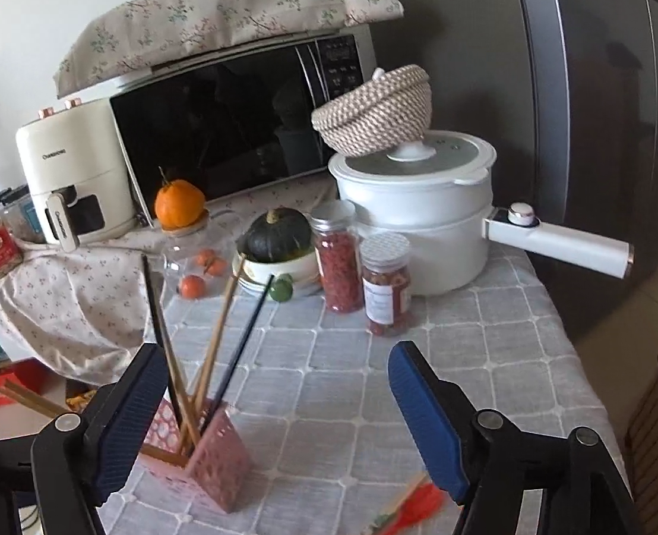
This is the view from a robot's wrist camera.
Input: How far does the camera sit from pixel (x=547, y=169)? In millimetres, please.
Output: ~488 millimetres
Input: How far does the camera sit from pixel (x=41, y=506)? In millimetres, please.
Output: ~42 millimetres
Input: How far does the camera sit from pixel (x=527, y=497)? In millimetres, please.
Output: ~241 millimetres
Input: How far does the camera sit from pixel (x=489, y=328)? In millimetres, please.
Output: ~425 millimetres
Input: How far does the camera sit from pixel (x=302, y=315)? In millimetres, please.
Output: ~511 millimetres
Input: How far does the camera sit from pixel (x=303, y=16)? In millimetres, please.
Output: ~493 millimetres
